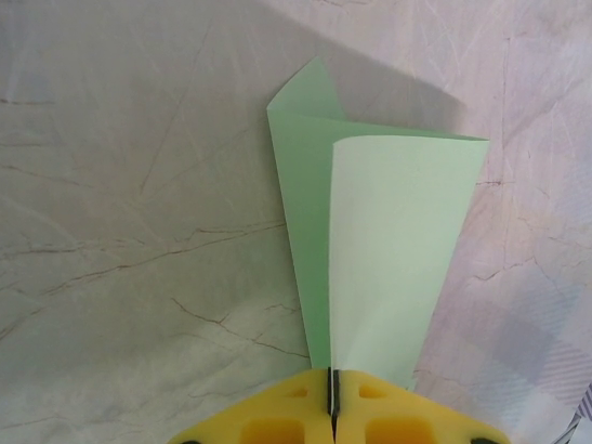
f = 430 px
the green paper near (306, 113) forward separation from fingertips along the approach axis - 1.4 inches
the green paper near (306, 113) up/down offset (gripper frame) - up 2.1 inches
